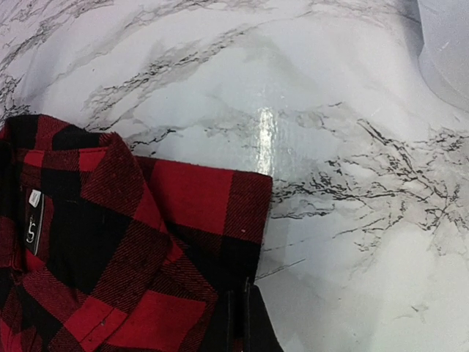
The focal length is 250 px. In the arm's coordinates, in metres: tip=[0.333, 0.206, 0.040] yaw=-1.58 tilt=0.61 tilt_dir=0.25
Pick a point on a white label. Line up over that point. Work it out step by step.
White label: at (34, 197)
Where the gripper would land: (241, 280)
Gap right in the image ≈ -0.113 m
Gap up in the image ≈ 0.042 m
Image right, in the arm's axes = (cos(yaw), sin(yaw)) = (cos(-1.58), sin(-1.58)) = (-0.009, -1.000)
Image up, in the arm's axes = (-sin(yaw), cos(yaw)) = (1.000, -0.009)
Move = gap right × image right + gap up × image up = -0.113 × (-0.009, -1.000) + 0.042 × (1.000, -0.009) = (0.043, 0.113) m
Target = tip + move = (0.333, 0.206) + (0.043, 0.113) = (0.376, 0.319) m
Distance to move = √(0.043² + 0.113²) = 0.121 m
Already lined up (within 0.02 m)? 0.121 ≥ 0.02, so no
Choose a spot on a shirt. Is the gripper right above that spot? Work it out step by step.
Shirt: at (129, 252)
Where the gripper would land: (241, 280)
Gap right in the image ≈ -0.042 m
Gap up in the image ≈ 0.021 m
Image right, in the arm's axes = (cos(yaw), sin(yaw)) = (cos(-1.58), sin(-1.58)) = (-0.009, -1.000)
Image up, in the arm's axes = (-sin(yaw), cos(yaw)) = (1.000, -0.009)
Move = gap right × image right + gap up × image up = -0.042 × (-0.009, -1.000) + 0.021 × (1.000, -0.009) = (0.021, 0.042) m
Target = tip + move = (0.333, 0.206) + (0.021, 0.042) = (0.354, 0.248) m
Distance to move = √(0.021² + 0.042²) = 0.047 m
Lined up (within 0.02 m)? 0.047 ≥ 0.02, so no
